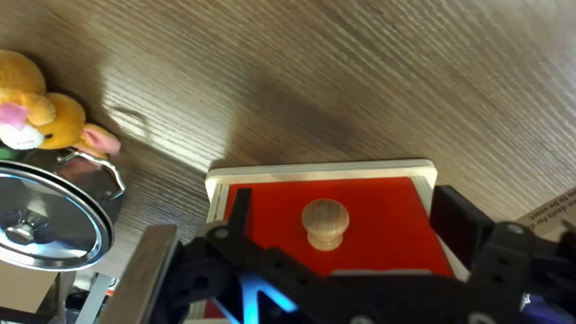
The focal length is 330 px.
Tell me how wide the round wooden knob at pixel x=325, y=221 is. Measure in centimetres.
Best guess: 2.3cm.
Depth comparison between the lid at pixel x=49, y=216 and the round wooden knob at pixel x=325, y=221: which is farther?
I'd go with the lid.
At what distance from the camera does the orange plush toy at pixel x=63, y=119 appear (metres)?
Close to 0.175m.
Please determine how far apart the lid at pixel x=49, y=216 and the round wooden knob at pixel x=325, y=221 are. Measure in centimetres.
My estimate is 17.4cm.
